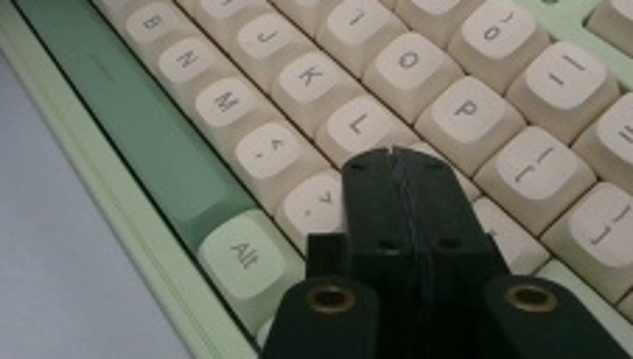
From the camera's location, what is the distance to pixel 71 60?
0.554 feet

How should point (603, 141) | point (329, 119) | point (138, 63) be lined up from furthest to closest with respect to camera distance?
point (138, 63) → point (329, 119) → point (603, 141)

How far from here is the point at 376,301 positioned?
0.231 ft

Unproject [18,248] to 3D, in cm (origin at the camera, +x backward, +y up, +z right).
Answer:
(-17.4, -1.9, -8.4)

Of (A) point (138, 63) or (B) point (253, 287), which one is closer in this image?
(B) point (253, 287)

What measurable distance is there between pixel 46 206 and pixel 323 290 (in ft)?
0.438

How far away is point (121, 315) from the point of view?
0.157m

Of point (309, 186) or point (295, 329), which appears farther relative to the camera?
point (309, 186)

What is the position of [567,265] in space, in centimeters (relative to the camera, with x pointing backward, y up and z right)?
(-11.5, -1.6, 4.8)

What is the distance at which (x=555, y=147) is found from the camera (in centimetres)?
12.1

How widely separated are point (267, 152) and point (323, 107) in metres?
0.017

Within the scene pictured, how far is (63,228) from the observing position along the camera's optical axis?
0.572ft

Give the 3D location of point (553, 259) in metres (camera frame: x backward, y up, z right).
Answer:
(-0.116, -0.015, 0.046)

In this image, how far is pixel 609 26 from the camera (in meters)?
0.131

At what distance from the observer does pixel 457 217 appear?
7.7 centimetres

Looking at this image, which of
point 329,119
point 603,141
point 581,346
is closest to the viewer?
point 581,346

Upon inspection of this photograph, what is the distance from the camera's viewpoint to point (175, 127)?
5.87 inches

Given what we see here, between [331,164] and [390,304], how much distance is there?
6.6 centimetres

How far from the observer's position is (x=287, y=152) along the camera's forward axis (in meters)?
0.136

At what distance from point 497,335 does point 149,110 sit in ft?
0.371

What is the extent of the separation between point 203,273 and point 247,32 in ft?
0.205

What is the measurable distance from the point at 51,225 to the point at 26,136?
0.037 metres

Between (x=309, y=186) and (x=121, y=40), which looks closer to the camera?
(x=309, y=186)
